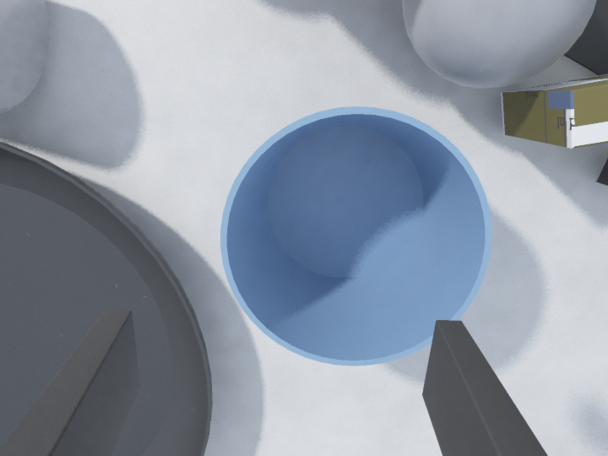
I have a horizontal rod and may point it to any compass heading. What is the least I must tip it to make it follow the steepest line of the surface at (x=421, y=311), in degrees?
87
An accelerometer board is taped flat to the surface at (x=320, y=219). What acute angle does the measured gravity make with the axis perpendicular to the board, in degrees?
0
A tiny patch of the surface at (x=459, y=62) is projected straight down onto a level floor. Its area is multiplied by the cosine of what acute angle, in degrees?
63
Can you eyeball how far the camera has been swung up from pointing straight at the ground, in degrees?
15
